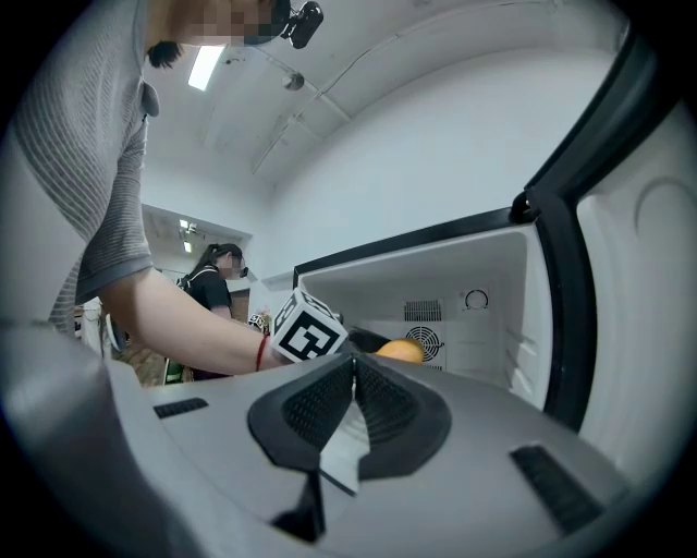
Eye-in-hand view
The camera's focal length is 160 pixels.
What's the depth to the fruit @ <400, 352> in m? A rough figure will do.
0.23
Need depth of pixel <454, 180> from the camera. In m, please. A rough figure will do.
0.75
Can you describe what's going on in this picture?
A person in a grey short-sleeved shirt is reaching in beside an open, white-lined compartment that looks like a small fridge. A rounded orange item is near their hand, close to a cube with black and white marker patterns. Another person in dark clothing stands in the background of a white-walled room.
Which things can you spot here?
Two people, a marker cube, a rounded orange item, an open fridge-like compartment, gripper jaws, a ceiling light
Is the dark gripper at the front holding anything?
No, nothing can clearly be seen held between its dark jaws.
Judging from the image, how far is the fruit @ <400, 352> from pixel <454, 180> in m? A rough figure will do.
0.97
